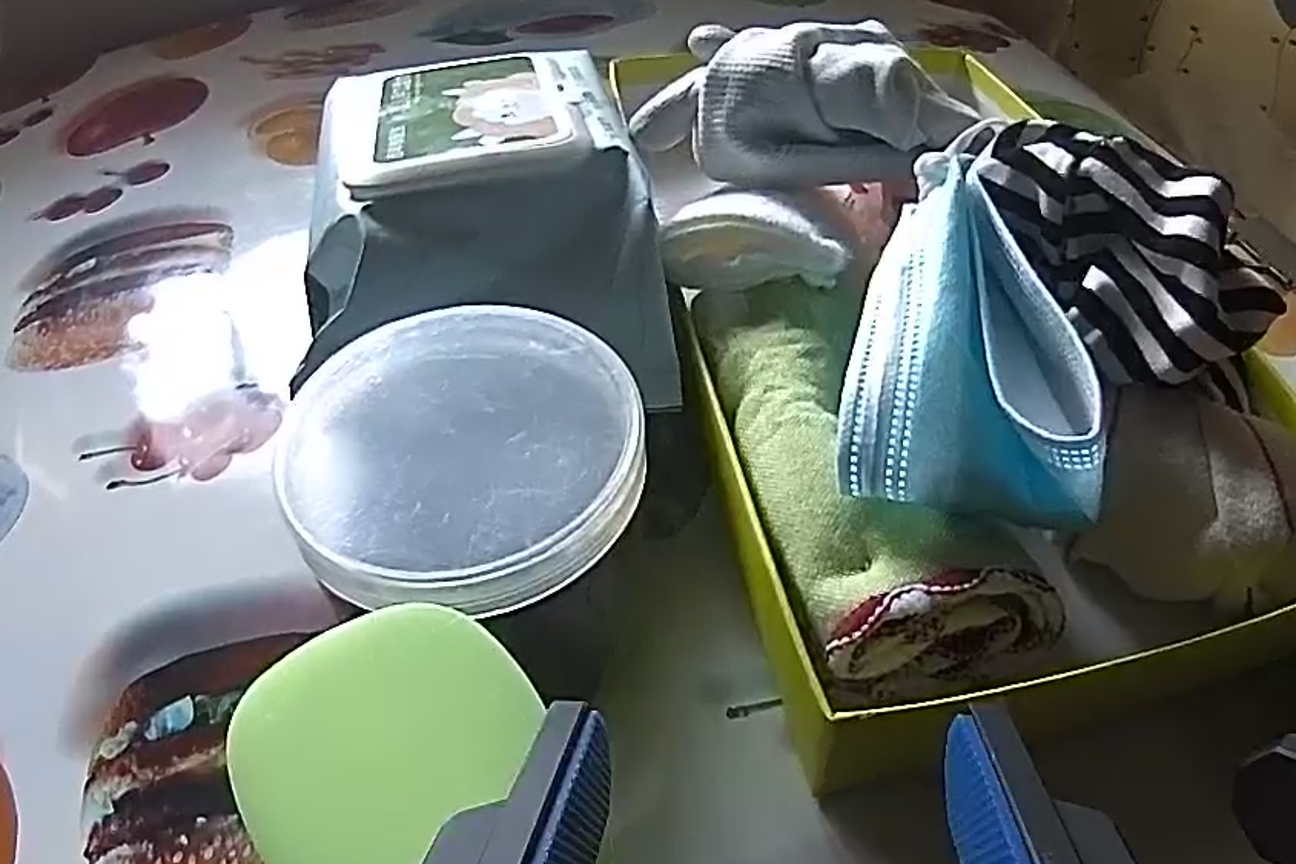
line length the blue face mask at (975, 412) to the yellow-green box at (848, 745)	6.7 centimetres
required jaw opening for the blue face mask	4.6 centimetres
